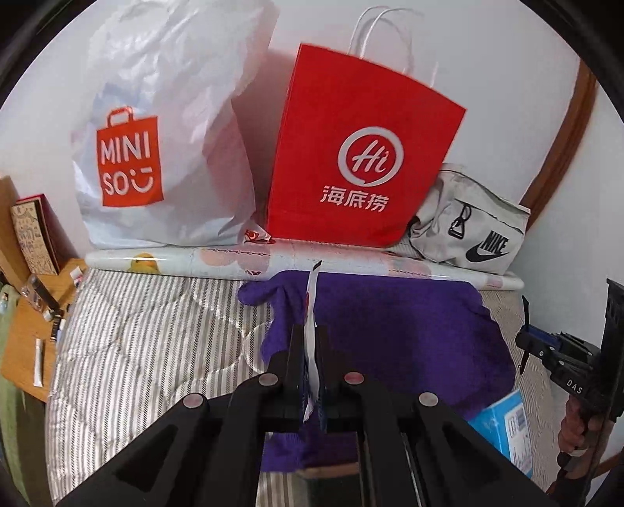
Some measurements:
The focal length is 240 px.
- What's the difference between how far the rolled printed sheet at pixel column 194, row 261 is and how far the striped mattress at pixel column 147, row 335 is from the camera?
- 4.7 centimeters behind.
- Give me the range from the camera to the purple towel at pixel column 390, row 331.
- It's roughly 28.8 centimeters from the lens.
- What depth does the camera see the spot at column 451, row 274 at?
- Maybe 35.5 centimeters.
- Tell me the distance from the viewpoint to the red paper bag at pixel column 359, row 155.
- 27.1 centimeters or so.
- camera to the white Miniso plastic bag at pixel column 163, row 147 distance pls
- Approximately 17.1 centimeters.
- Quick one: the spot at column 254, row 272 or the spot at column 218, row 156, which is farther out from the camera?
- The spot at column 254, row 272 sits farther back.
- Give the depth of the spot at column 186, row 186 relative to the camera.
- I'd say 20.3 centimeters.
